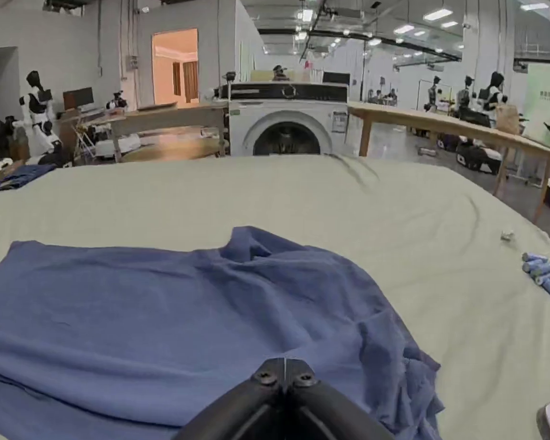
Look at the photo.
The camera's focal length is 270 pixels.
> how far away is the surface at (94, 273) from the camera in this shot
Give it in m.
0.327 meters
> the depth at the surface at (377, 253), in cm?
39.7 centimeters
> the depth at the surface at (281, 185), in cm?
65.7 centimeters
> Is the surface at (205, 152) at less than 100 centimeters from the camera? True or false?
false
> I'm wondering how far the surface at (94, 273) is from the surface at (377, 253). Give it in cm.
42.2 centimeters
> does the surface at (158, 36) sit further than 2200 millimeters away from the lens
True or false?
true
